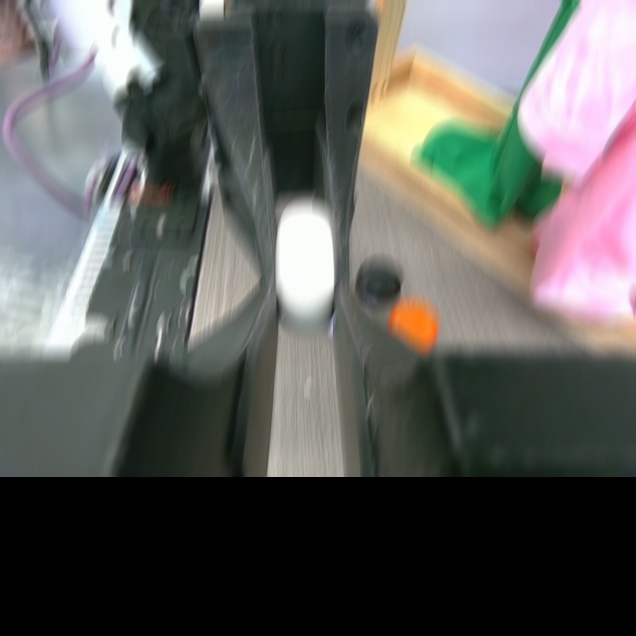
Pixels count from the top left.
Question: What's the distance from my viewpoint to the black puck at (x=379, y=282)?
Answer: 40.9 cm

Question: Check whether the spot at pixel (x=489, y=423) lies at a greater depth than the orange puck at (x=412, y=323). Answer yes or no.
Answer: No

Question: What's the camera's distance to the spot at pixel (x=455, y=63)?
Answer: 70.9 cm

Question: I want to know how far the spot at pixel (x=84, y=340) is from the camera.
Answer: 36.8 cm

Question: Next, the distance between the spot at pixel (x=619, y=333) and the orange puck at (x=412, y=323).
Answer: 19.6 cm

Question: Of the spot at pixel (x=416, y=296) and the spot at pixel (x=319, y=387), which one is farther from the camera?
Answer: The spot at pixel (x=416, y=296)

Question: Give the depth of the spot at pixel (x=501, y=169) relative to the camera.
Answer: 39.2 cm

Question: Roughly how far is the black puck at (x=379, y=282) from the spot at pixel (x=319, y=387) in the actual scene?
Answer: 12.2 cm

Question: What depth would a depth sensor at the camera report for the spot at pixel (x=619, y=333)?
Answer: 37.0 cm

